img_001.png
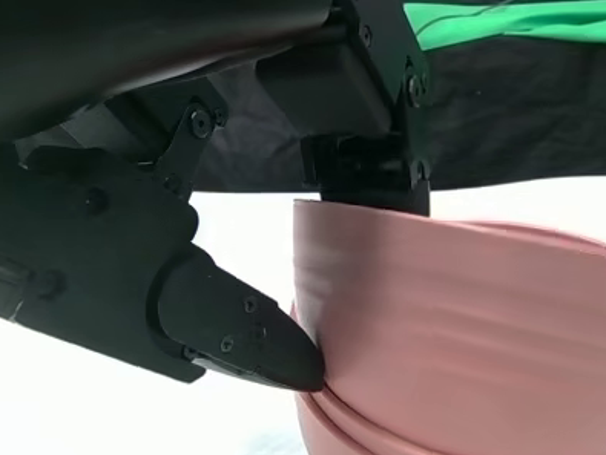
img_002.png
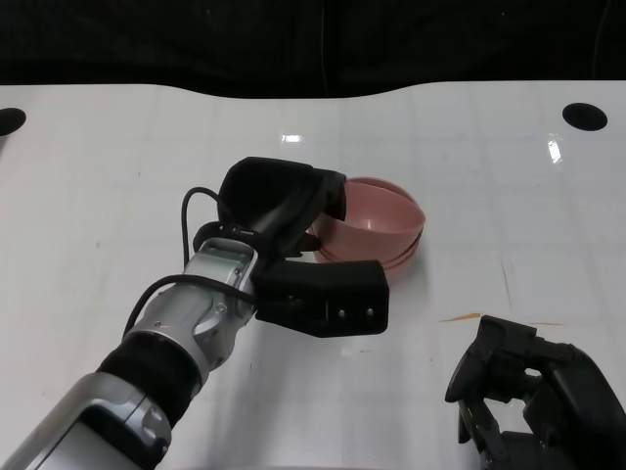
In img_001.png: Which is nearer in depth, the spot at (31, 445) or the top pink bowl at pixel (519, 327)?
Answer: the top pink bowl at pixel (519, 327)
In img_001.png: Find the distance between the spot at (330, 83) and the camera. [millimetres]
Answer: about 112 mm
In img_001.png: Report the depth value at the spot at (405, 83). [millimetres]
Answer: about 123 mm
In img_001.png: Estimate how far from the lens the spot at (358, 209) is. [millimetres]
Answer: about 120 mm
